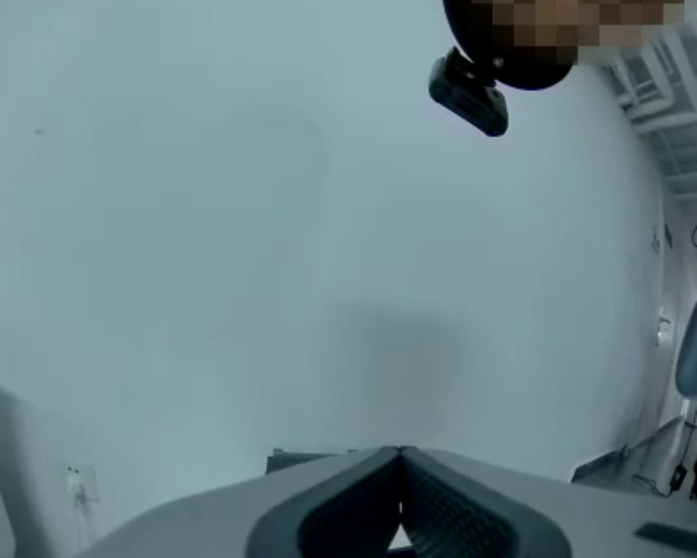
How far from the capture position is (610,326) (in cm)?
82.6

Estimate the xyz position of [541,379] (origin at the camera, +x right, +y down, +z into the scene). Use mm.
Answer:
(590, 299, 653)

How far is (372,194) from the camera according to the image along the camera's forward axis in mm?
517

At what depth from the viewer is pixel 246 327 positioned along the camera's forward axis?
44.0 centimetres

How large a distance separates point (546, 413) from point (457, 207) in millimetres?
730

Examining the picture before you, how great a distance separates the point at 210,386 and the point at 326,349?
211mm

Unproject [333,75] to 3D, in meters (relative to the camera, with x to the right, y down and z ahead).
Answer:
(-0.043, -0.422, 0.505)

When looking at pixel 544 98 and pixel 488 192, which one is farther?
pixel 544 98

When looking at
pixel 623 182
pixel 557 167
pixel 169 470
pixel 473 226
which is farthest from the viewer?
pixel 623 182

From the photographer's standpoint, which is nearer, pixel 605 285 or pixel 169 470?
pixel 169 470

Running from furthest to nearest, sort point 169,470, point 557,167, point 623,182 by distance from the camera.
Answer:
point 623,182, point 557,167, point 169,470

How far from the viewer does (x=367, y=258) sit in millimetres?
508

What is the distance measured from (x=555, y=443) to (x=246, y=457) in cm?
101.5

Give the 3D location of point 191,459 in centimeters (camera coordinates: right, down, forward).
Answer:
(-29.3, 30.6, 38.7)

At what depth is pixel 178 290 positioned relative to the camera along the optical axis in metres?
0.411

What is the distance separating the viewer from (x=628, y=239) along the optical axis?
0.941 meters

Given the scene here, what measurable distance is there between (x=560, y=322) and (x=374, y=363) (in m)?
0.663

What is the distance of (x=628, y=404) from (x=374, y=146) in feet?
6.055

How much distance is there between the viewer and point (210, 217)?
43.2 centimetres

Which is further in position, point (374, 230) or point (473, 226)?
point (473, 226)

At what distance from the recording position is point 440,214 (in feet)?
1.843

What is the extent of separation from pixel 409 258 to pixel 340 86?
38.5 centimetres

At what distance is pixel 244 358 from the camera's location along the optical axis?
43.5cm
